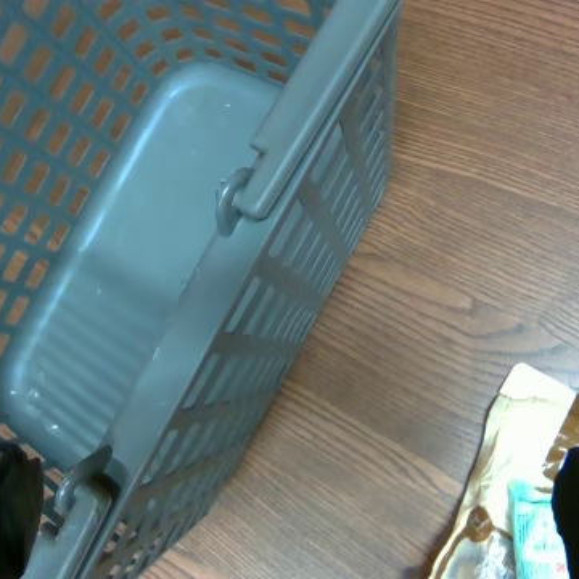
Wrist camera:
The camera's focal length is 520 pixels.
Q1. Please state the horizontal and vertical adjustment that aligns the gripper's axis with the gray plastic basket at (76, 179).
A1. 17.5 cm left, 3.6 cm down

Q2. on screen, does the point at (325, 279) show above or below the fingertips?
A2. above

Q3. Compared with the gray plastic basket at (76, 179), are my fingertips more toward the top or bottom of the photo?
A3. bottom

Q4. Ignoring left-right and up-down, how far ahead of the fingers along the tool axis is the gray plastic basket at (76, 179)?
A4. 36.2 cm

